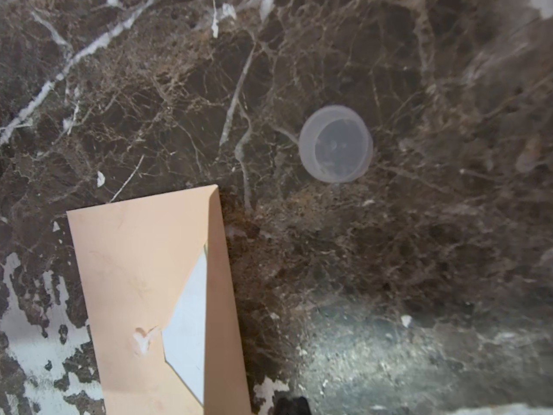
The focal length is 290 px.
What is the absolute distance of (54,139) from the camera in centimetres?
19.1

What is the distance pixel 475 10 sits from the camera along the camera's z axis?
104 millimetres

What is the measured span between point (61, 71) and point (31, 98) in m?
0.032

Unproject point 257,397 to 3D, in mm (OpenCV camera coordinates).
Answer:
(-10, 95, 151)

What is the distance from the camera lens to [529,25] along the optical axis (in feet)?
0.324

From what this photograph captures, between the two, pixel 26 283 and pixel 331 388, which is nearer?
pixel 331 388

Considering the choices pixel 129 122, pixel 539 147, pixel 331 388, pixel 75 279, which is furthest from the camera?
pixel 75 279

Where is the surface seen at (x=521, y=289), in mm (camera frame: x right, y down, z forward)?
(94, 29, 104)

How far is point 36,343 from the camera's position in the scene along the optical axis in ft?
0.715

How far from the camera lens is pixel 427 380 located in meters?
0.119

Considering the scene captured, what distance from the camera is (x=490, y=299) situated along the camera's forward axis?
0.355 feet

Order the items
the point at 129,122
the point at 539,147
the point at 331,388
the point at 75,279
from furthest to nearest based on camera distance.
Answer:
the point at 75,279 → the point at 129,122 → the point at 331,388 → the point at 539,147

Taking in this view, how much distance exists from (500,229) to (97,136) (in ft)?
0.680

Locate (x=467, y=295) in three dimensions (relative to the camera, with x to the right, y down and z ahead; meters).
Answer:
(0.077, 0.033, 0.111)

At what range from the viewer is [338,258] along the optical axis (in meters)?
0.130

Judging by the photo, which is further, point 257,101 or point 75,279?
point 75,279

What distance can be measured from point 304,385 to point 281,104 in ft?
0.419

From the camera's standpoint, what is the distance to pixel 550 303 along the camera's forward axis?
0.101 m

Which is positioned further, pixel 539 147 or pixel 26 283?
pixel 26 283

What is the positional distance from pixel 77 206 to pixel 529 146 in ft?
0.763

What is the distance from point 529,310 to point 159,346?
0.182 metres

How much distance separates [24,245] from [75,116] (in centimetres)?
10.0

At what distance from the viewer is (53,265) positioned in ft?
0.665
